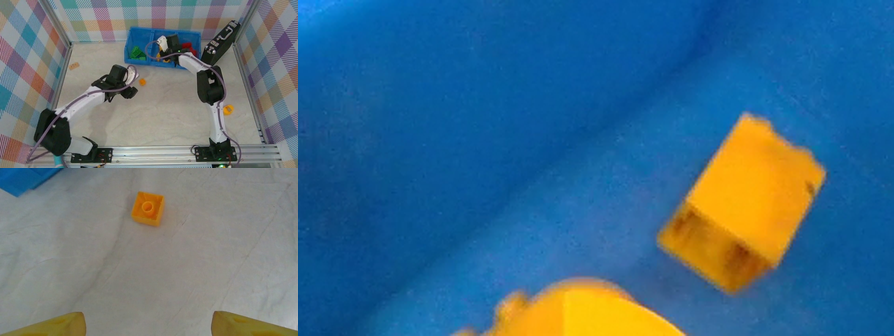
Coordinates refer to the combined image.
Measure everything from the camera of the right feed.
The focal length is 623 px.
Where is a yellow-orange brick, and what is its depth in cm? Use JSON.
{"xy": [740, 203], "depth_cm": 17.5}
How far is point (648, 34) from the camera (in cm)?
17.4
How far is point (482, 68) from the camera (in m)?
0.121
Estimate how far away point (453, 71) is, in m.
0.113
